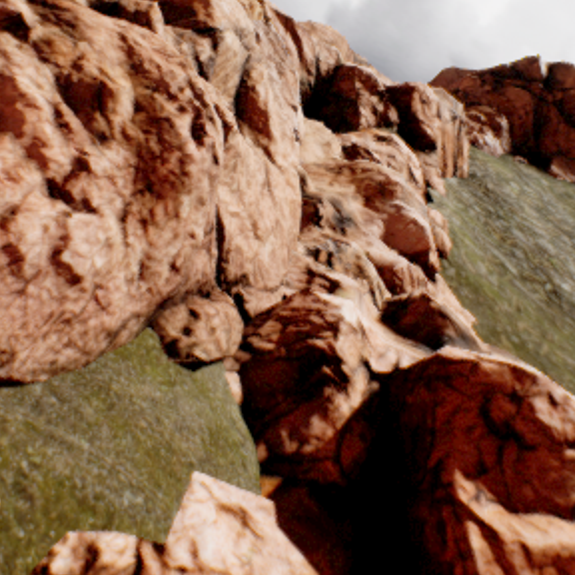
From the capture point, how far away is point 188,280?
13.3 meters

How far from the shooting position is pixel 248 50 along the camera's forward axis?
18513mm

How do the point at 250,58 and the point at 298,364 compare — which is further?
the point at 250,58

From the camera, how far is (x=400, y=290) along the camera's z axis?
24316 mm

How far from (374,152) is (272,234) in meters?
17.5

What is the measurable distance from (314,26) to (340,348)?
1301 inches

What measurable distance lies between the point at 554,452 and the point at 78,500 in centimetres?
824

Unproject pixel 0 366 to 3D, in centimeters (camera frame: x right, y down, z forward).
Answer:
(-415, 103, 993)

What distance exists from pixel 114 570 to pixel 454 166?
38.4 m

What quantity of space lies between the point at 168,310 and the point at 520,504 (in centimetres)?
728

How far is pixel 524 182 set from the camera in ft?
164

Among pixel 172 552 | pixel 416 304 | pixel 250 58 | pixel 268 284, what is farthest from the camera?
pixel 416 304

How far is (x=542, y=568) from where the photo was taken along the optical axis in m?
11.2

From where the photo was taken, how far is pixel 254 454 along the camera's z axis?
1268 centimetres

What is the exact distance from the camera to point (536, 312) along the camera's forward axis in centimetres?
3318

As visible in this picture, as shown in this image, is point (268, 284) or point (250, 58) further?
point (250, 58)

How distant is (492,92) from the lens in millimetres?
59033

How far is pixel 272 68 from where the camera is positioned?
24215 mm

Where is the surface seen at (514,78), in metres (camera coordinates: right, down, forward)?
(22.60, -20.77, 59.85)

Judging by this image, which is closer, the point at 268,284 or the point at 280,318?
the point at 280,318

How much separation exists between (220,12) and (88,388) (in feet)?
36.5

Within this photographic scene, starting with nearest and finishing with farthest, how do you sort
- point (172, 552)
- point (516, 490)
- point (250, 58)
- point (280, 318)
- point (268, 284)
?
point (172, 552) → point (516, 490) → point (280, 318) → point (268, 284) → point (250, 58)

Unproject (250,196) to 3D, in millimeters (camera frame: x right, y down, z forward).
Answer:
(-969, -2497, 16879)
